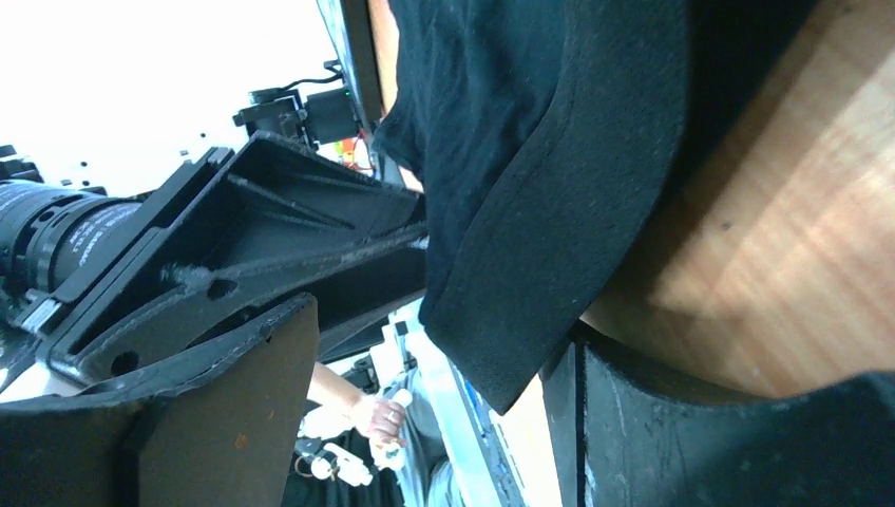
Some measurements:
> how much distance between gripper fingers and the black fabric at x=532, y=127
7.0 cm.
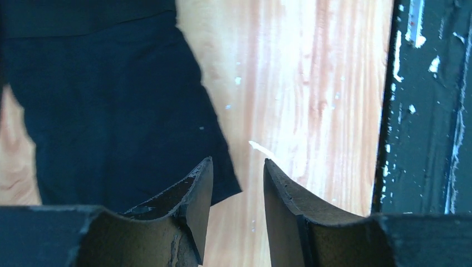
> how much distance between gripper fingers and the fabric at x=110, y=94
14.8 cm.
